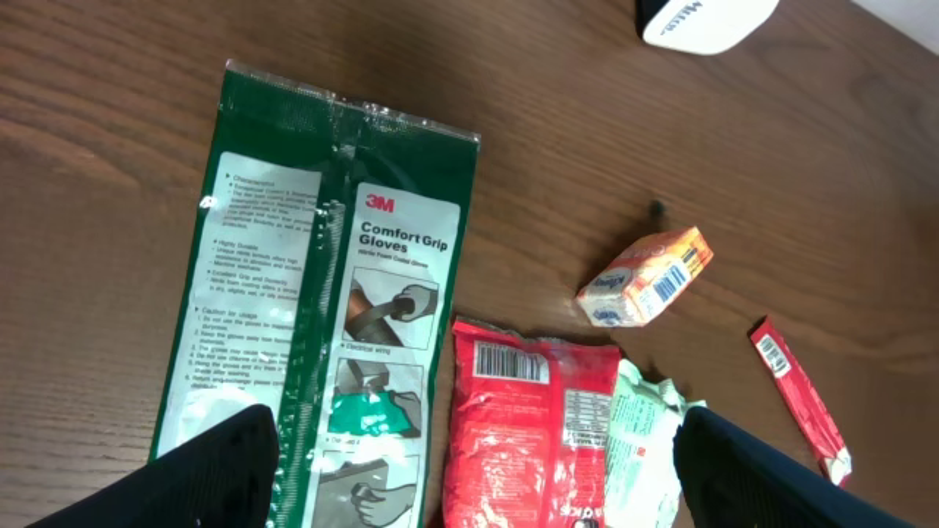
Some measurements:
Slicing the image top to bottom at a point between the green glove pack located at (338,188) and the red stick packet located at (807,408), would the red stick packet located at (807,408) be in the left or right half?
right

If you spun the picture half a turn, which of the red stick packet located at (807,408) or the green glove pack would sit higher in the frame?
the red stick packet

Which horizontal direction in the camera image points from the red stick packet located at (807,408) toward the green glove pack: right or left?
left

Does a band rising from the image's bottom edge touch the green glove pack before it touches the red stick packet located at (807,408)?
no

